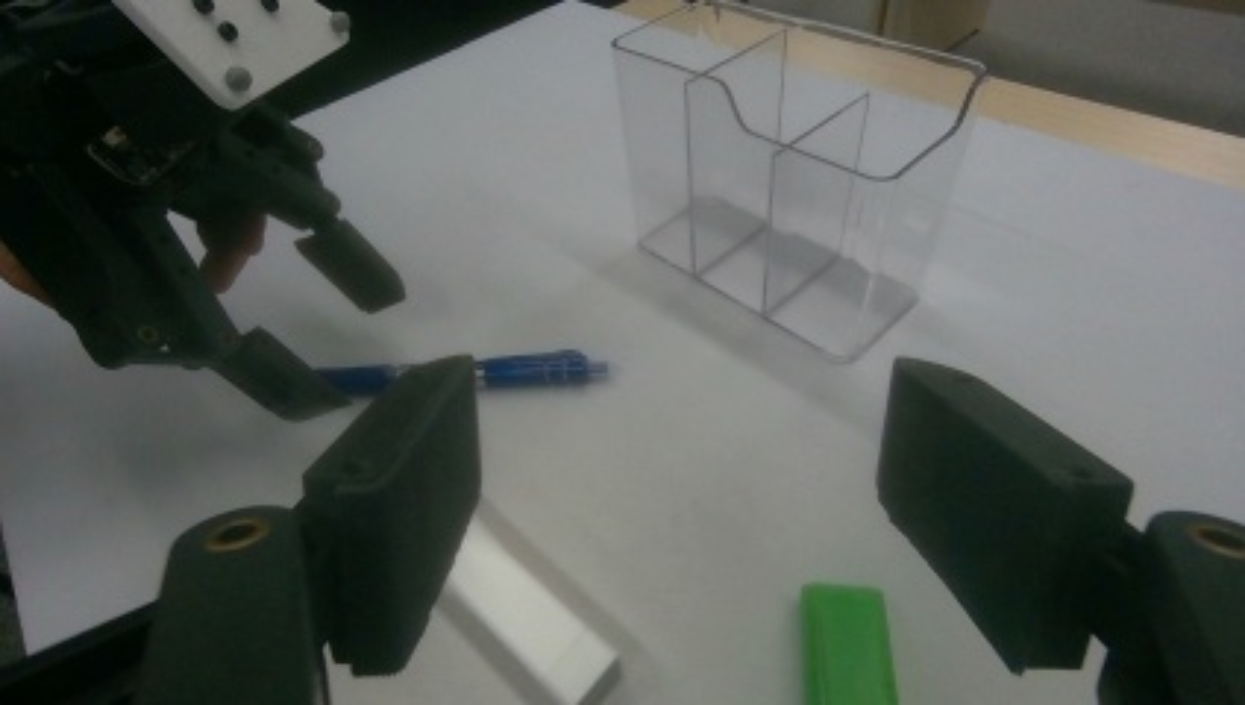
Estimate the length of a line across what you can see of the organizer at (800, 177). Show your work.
Real size ≈ 12.8 cm
Edges: (630, 141), (941, 219)
Size in pixels = √((941 − 630)² + (219 − 141)²) = 321 px
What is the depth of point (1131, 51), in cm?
177.2
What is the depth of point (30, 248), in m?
0.17
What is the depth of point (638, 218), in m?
0.31
